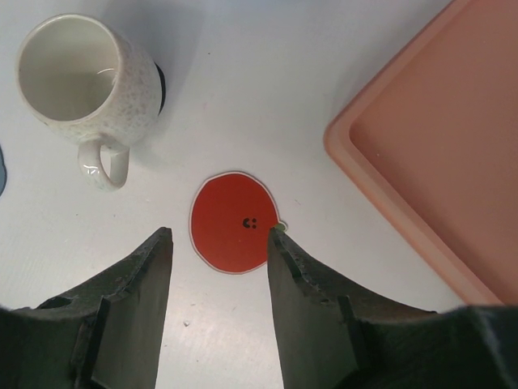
If the gripper slid straight sideways into the cream mug, which side of the cream mug, as the camera sees it, would take the hit, left or right?
Right
The cream mug never gets reached by a sideways scan starting at the image centre if the scan goes which way, left or right?
Right
